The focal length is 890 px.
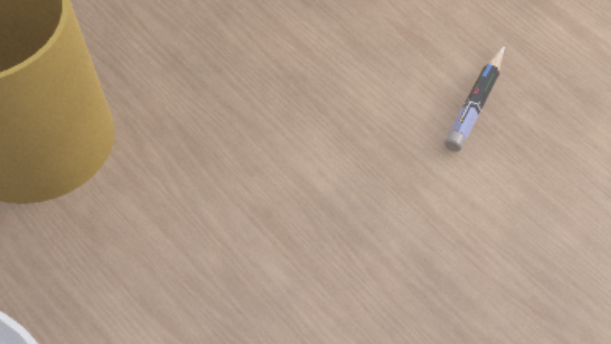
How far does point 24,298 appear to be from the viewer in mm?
471

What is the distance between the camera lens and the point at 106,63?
21.92 inches

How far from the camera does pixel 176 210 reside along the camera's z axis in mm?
496

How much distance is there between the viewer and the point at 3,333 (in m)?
0.411

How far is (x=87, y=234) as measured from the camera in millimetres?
490
